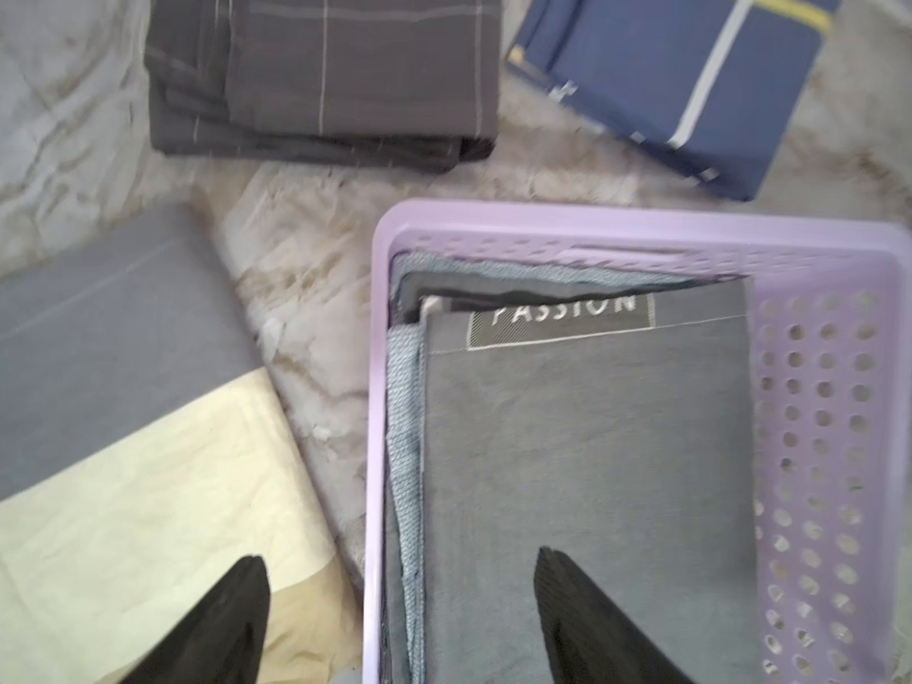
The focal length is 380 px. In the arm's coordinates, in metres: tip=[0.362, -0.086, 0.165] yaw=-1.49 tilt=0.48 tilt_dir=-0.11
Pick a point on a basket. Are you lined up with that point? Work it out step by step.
Basket: pixel (837, 293)
Where the gripper would land: (388, 471)
Gap right in the image ≈ 0.238 m
Gap up in the image ≈ 0.076 m
Image right, in the arm's axes = (cos(yaw), sin(yaw)) = (cos(-1.49), sin(-1.49)) = (0.081, -0.997)
Image up, in the arm's axes = (-sin(yaw), cos(yaw)) = (0.997, 0.081)
Move = gap right × image right + gap up × image up = 0.238 × (0.081, -0.997) + 0.076 × (0.997, 0.081) = (0.095, -0.231) m
Target = tip + move = (0.362, -0.086) + (0.095, -0.231) = (0.457, -0.317) m
Distance to move = √(0.095² + (-0.231)²) = 0.250 m
Lined up (within 0.02 m)? 0.250 ≥ 0.02, so no
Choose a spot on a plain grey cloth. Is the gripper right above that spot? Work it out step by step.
Plain grey cloth: pixel (589, 433)
Where the gripper would land: (388, 471)
Gap right in the image ≈ 0.113 m
Gap up in the image ≈ 0.005 m
Image right, in the arm's axes = (cos(yaw), sin(yaw)) = (cos(-1.49), sin(-1.49)) = (0.081, -0.997)
Image up, in the arm's axes = (-sin(yaw), cos(yaw)) = (0.997, 0.081)
Move = gap right × image right + gap up × image up = 0.113 × (0.081, -0.997) + 0.005 × (0.997, 0.081) = (0.014, -0.112) m
Target = tip + move = (0.362, -0.086) + (0.014, -0.112) = (0.376, -0.198) m
Distance to move = √(0.014² + (-0.112)²) = 0.113 m
Lined up (within 0.02 m)? 0.113 ≥ 0.02, so no
